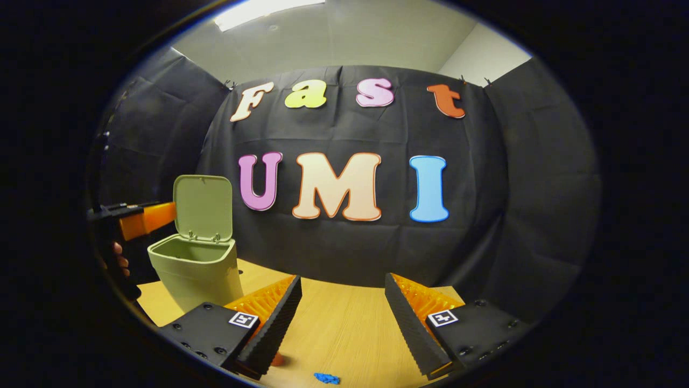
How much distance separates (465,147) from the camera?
24.46 inches

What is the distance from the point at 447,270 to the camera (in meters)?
0.618

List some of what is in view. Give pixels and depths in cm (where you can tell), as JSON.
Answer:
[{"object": "bin", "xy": [196, 269]}, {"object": "worktop", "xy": [334, 328], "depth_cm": 39.3}]

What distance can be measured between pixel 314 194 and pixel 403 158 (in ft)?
1.345

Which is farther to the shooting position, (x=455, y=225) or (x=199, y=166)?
(x=199, y=166)

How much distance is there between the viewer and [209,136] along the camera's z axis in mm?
785

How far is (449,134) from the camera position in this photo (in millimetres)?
641

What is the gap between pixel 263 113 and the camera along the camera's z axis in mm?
768

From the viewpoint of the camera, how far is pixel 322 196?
2.322 feet

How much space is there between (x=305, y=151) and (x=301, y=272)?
0.634m

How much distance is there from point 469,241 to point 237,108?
1510mm

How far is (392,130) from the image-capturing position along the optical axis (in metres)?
0.687

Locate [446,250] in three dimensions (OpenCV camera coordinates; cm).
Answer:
(43.9, 25.4, 61.3)

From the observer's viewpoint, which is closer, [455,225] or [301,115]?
[455,225]

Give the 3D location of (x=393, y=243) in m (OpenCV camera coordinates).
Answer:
(0.202, 0.208, 0.657)

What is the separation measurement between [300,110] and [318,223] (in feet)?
2.124

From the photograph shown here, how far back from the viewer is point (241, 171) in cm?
75.4
